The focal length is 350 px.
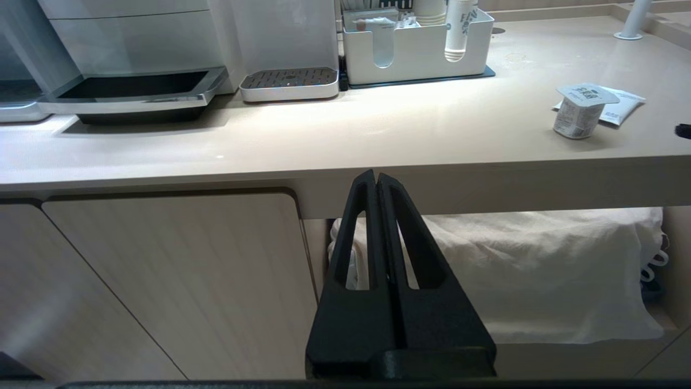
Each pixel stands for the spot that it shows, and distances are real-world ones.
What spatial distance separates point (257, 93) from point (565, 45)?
71.9 centimetres

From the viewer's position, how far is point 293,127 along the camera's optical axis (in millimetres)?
594

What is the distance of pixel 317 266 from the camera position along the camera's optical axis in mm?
690

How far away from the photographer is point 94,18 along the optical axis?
2.001ft

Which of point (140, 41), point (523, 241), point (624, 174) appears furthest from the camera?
point (523, 241)

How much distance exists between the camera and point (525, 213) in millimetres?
823

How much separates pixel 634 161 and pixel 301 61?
0.587 meters

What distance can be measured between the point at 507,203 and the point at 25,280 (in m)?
0.900

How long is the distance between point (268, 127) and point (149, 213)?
23.2cm

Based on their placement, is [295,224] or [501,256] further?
[501,256]

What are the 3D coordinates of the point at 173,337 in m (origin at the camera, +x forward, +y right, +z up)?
(0.813, -0.403, -0.320)

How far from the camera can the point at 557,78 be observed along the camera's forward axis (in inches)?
27.06

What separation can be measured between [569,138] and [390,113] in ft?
0.909

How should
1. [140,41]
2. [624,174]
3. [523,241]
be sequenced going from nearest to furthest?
[624,174], [140,41], [523,241]

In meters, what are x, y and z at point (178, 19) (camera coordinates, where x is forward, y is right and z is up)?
(0.611, -0.294, 0.316)

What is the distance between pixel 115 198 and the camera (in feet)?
1.738

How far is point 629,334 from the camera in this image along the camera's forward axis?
31.38 inches

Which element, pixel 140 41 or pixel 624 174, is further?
pixel 140 41

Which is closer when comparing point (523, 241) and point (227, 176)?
point (227, 176)

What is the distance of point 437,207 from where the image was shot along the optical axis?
54.3cm

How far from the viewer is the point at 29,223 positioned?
57.4cm

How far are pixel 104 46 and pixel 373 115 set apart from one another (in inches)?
20.06

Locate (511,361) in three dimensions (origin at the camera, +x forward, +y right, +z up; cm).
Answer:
(88.8, 41.9, -41.0)
